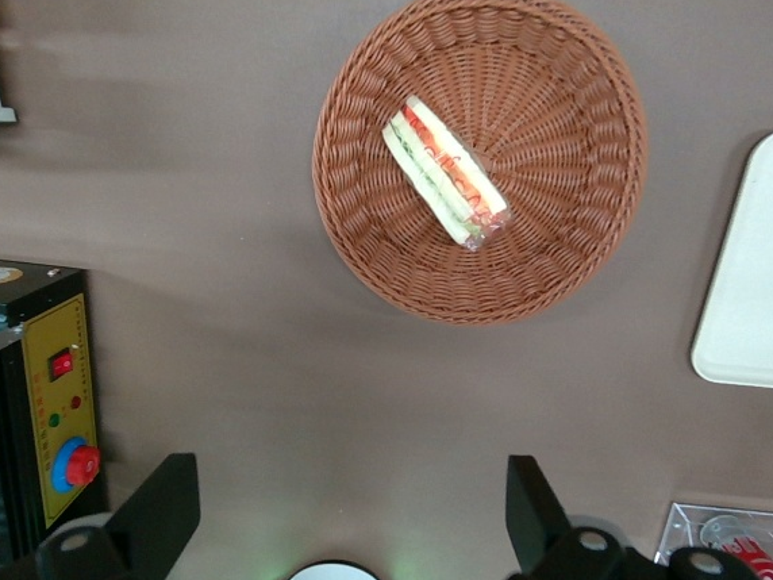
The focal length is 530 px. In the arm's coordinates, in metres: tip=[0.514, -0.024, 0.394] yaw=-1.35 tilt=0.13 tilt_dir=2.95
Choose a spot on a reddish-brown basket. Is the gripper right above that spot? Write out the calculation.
Reddish-brown basket: pixel (522, 77)
Spot straight below the gripper: (400, 240)
Gap right in the picture ≈ 0.114 m
Gap up in the picture ≈ 0.151 m
Picture right, in the arm's axes = (cos(yaw), sin(yaw)) = (cos(-1.35), sin(-1.35)) = (0.219, -0.976)
Picture up, in the arm's axes = (-sin(yaw), cos(yaw)) = (0.976, 0.219)
Move = gap right · picture right + gap up · picture up = 0.114 · (0.219, -0.976) + 0.151 · (0.976, 0.219) = (0.172, -0.078) m
Goal = tip + move = (0.514, -0.024) + (0.172, -0.078) = (0.686, -0.102) m
Length of the move = √(0.172² + (-0.078)²) = 0.189 m
Lined up (within 0.02 m)? 0.189 ≥ 0.02, so no
